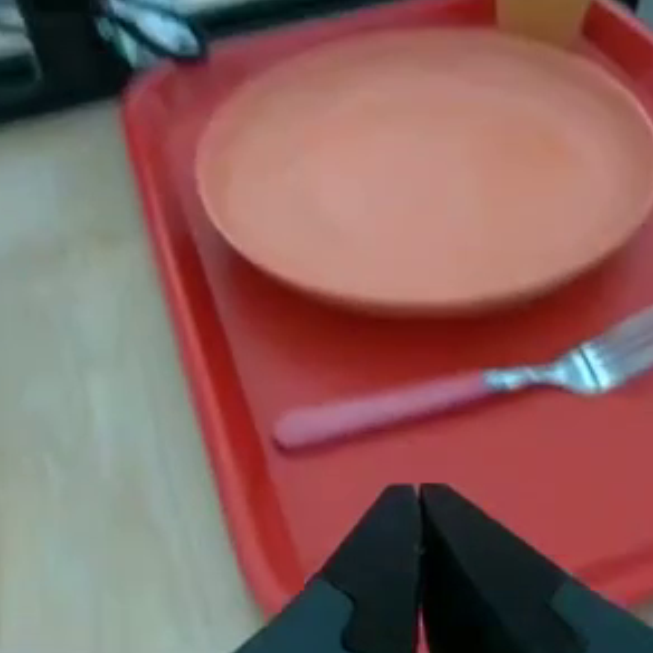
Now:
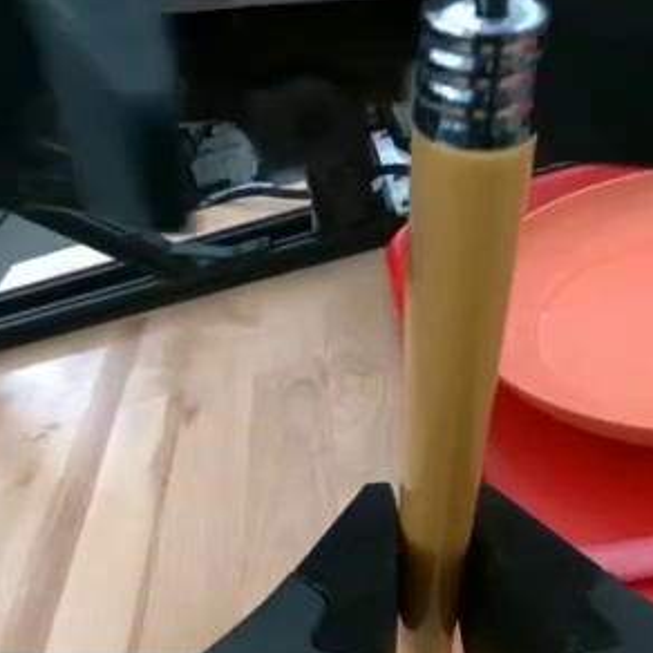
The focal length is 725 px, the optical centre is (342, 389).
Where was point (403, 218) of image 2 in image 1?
[137, 67]
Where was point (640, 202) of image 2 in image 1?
[369, 68]
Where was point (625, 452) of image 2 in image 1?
[351, 318]
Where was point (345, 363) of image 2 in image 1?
[83, 231]
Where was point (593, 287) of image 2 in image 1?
[326, 155]
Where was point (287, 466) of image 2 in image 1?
[30, 345]
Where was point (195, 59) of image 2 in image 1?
moved
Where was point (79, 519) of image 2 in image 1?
out of view
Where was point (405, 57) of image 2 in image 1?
moved
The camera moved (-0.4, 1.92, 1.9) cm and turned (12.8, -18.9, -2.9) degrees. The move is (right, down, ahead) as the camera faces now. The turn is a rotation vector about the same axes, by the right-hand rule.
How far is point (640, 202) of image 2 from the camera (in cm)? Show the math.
In image 1: (369, 68)
Lens distortion: small
Corrected for the turn = (369, 68) rotated by (-12.8, 18.9, 2.9) degrees = (623, 241)
Parallax in y = 241 - 202 = 39 px
Pixels from centre = 241 - 389 = -148 px
Depth = (focal length × move down - pixels from centre × move ahead) / parallax = (725 × 1.92 - (-148) × 1.9) / 39 = (1392 - (-281.2)) / 39 = 1673.2 / 39 = 42.9 cm
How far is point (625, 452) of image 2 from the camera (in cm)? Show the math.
In image 1: (351, 318)
Lens distortion: small
Corrected for the turn = (351, 318) rotated by (-12.8, 18.9, 2.9) degrees = (601, 490)
Parallax in y = 490 - 452 = 38 px
Pixels from centre = 490 - 389 = 101 px
Depth = (focal length × move down - pixels from centre × move ahead) / parallax = (725 × 1.92 - 101 × 1.9) / 38 = (1392 - 191.9) / 38 = 1200.1 / 38 = 31.6 cm
